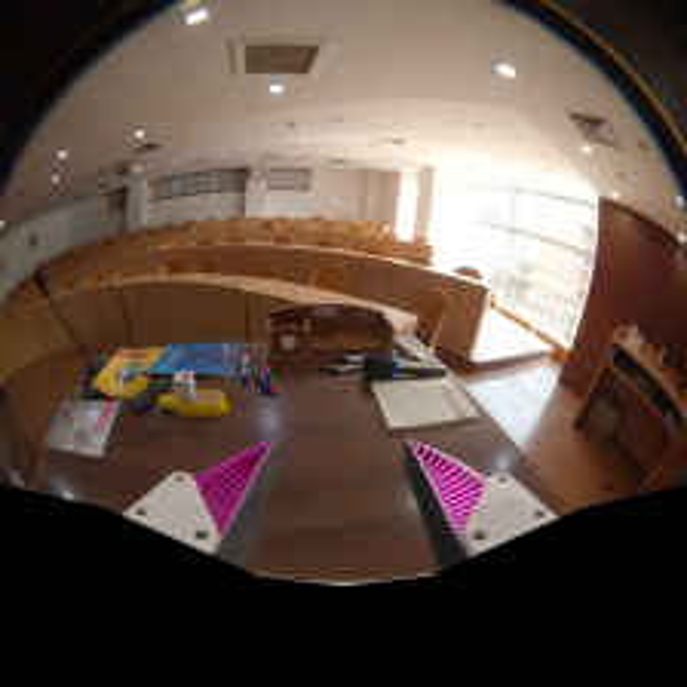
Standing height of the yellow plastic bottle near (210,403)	0.037m.
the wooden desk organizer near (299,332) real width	0.156m.
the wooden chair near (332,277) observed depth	2.740m.
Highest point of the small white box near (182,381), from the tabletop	0.101m.
